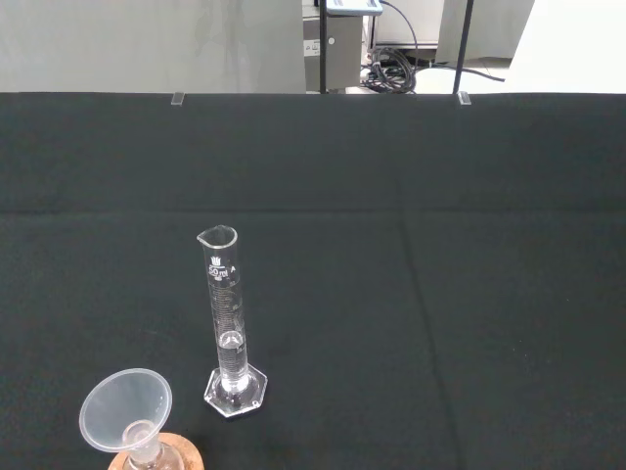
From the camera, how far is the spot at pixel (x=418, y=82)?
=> 2558 mm
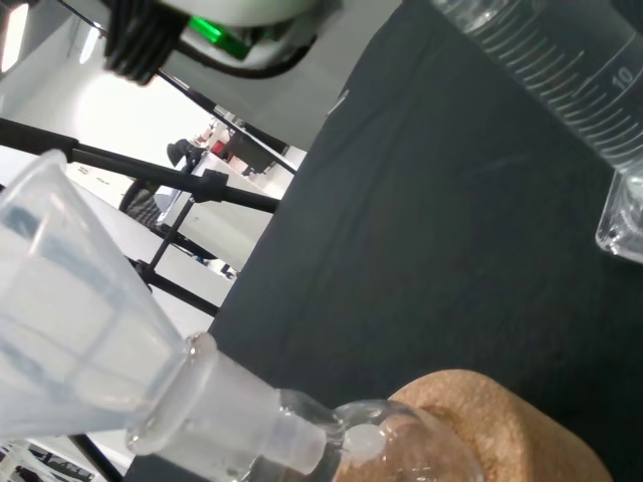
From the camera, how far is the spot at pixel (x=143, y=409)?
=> 114 mm
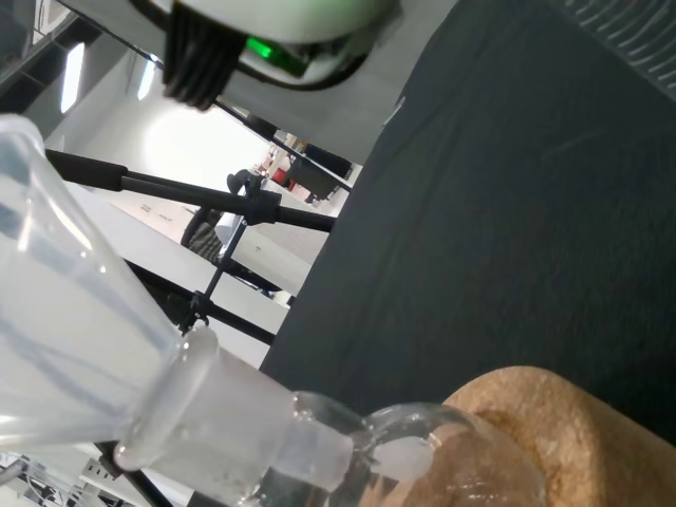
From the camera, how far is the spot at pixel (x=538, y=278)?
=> 214 mm
